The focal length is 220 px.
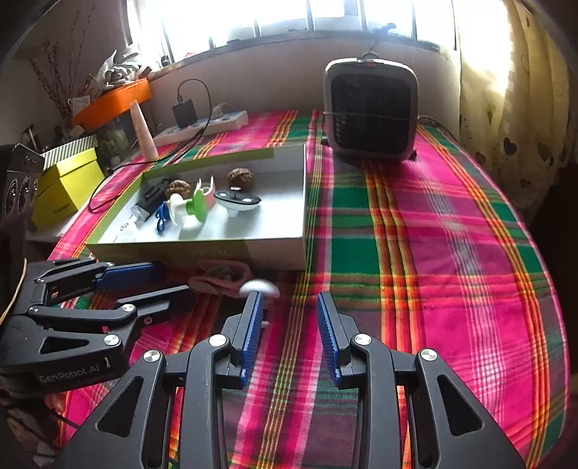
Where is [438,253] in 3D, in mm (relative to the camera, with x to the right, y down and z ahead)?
(125, 9, 154)

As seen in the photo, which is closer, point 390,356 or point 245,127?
point 390,356

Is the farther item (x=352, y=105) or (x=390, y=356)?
(x=352, y=105)

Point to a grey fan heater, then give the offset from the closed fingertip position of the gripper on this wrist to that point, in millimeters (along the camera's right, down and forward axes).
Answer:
[372,112], offset (96, -185, 81)

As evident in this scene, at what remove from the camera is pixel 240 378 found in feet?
0.21

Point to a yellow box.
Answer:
(65,184)

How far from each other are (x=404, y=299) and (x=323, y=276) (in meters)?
0.06

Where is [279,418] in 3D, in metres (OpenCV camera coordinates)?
(-0.004, 0.099, 0.095)

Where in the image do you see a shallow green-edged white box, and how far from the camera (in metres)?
(274, 248), 0.145 metres

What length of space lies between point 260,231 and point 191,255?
0.211ft

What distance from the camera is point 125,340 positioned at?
7.2 cm

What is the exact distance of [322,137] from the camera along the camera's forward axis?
32.3 centimetres

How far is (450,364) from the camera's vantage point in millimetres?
96

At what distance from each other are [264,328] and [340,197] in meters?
0.15

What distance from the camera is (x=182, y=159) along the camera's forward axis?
0.36 metres

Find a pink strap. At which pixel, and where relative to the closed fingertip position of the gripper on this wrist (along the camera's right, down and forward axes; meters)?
[220, 277], offset (-0.050, -0.010, 0.026)

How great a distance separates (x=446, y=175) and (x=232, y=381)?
12.43 inches

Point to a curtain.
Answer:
(512, 91)

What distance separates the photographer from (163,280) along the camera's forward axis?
0.16 m

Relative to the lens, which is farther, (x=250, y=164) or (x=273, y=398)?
(x=250, y=164)

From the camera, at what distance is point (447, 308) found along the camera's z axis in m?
0.12

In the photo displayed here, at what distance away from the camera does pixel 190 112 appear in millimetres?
435
